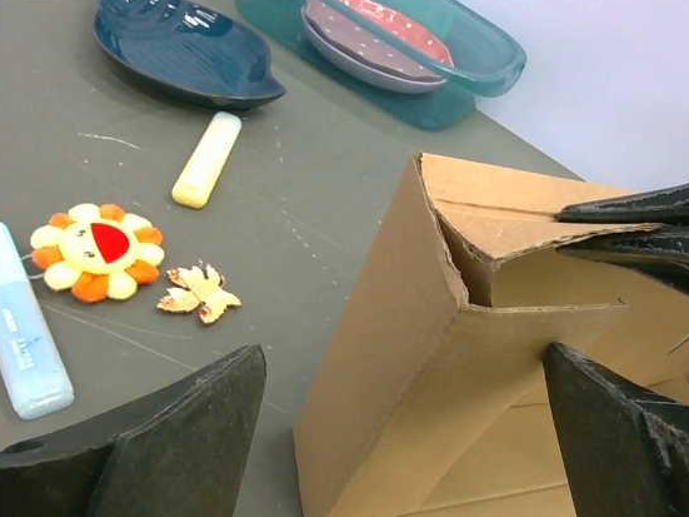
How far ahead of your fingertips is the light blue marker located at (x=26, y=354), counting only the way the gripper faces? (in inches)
~1.7 in.
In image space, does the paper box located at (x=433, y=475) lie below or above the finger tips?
Below.
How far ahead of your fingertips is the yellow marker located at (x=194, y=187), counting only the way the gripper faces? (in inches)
~7.8 in.
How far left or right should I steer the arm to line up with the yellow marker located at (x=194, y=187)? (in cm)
Left 14.8 cm.
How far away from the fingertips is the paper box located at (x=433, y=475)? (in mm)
~96 mm.
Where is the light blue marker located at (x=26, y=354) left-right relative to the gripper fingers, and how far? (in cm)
Left 17.9 cm.
